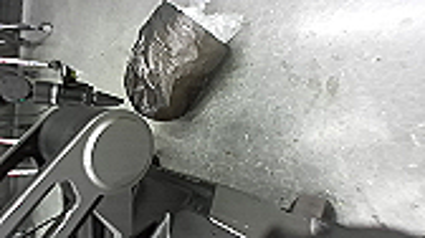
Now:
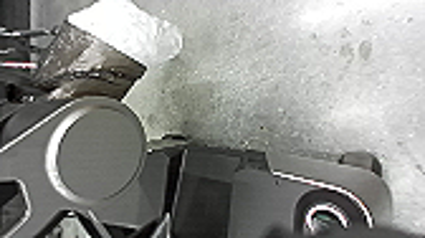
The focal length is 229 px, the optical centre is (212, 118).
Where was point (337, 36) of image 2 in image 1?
[307, 67]
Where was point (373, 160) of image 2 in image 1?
[325, 208]
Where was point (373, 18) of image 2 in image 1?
[342, 54]
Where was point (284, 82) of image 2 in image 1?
[252, 108]
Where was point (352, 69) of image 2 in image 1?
[319, 104]
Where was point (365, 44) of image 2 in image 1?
[333, 79]
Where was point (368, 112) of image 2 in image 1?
[330, 151]
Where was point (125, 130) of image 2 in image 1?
moved
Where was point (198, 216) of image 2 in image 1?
out of view
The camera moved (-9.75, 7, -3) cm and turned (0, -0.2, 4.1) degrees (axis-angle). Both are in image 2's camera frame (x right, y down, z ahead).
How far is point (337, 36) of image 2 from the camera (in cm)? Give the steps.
Same point in image 1: (307, 67)
Lens distortion: small
Corrected for the turn = (307, 67) rotated by (0, 0.2, -4.1) degrees = (304, 60)
Shift in x = 304 − 337 = -33 px
Pixels from centre = 304 − 212 = 92 px
Depth = (focal length × move right − pixels from centre × move ahead) ÷ shift = (229 × (-9.75) − 92 × (-3)) ÷ (-33) = (-2232.75 − (-276)) ÷ (-33) = -1956.75 ÷ (-33) = 59.3 cm
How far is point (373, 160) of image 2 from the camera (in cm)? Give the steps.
Same point in image 1: (325, 208)
Lens distortion: small
Corrected for the turn = (325, 208) rotated by (0, 0.2, -4.1) degrees = (332, 200)
Shift in x = 332 − 373 = -41 px
Pixels from centre = 332 − 212 = 120 px
Depth = (focal length × move right − pixels from centre × move ahead) ÷ shift = (229 × (-9.75) − 120 × (-3)) ÷ (-41) = (-2232.75 − (-360)) ÷ (-41) = -1872.75 ÷ (-41) = 45.7 cm
